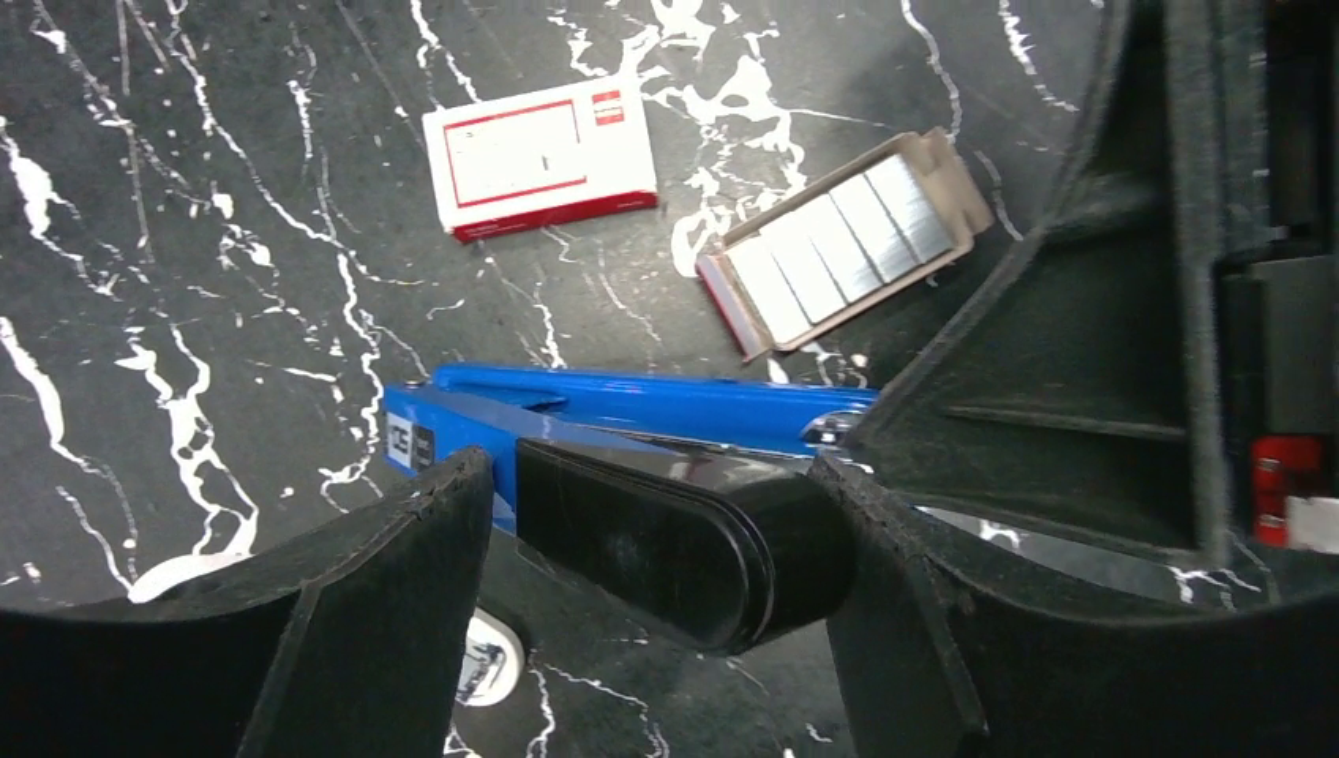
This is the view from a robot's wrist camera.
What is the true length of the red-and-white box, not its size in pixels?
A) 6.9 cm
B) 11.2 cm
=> A
